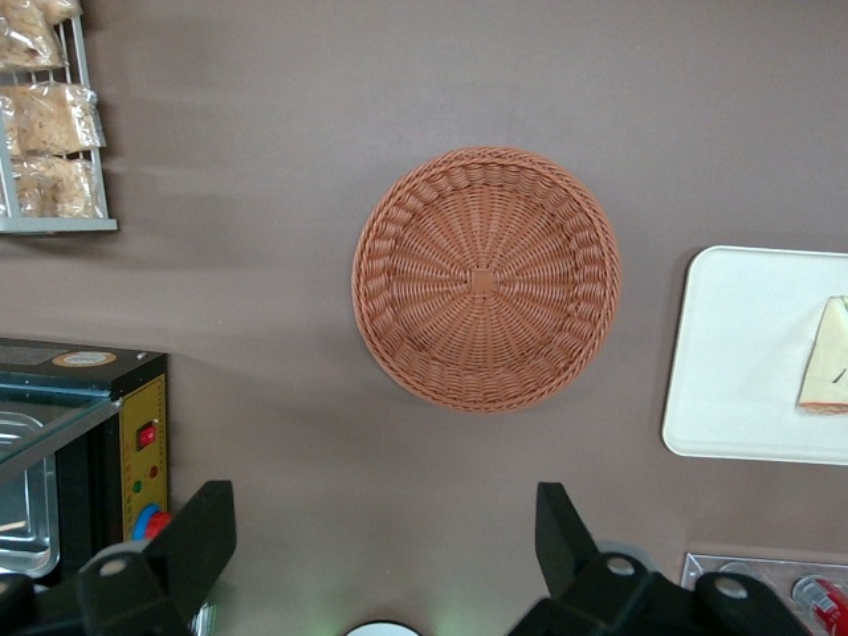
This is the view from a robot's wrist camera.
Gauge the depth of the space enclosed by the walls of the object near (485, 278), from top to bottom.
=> Approximately 4.5 centimetres
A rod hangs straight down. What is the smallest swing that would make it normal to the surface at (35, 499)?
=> Approximately 9 degrees
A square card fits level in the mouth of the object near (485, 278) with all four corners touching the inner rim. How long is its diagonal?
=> Approximately 27.6 centimetres
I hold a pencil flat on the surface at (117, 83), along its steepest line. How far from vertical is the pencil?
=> Approximately 90 degrees
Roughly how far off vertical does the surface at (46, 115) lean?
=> Approximately 89 degrees
